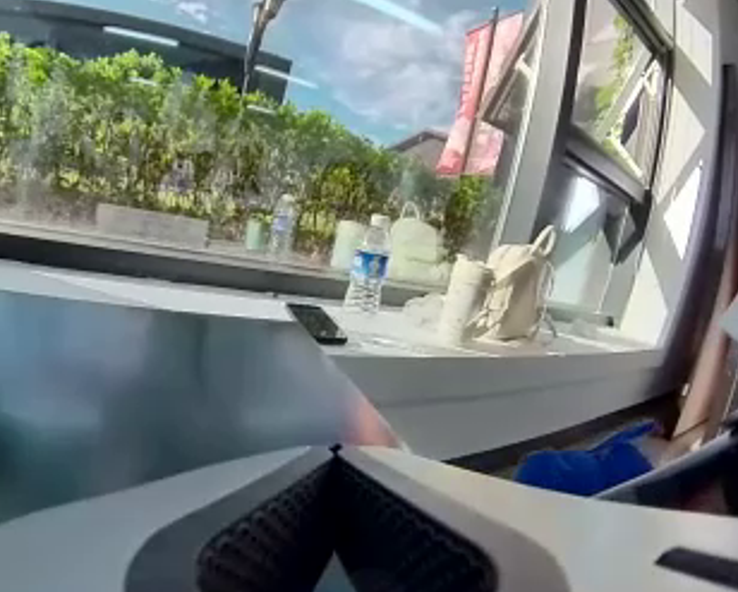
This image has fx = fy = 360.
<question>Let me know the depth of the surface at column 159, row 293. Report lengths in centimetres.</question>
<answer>59.9 cm</answer>
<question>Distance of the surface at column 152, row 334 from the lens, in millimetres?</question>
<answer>266 mm</answer>
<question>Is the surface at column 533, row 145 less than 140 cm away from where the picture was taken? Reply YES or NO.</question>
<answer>YES</answer>
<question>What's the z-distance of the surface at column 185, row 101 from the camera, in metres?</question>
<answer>0.665 m</answer>
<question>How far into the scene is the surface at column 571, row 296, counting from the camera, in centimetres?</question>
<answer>171.5 cm</answer>
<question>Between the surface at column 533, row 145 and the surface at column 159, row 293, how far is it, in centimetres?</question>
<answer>117.0 cm</answer>
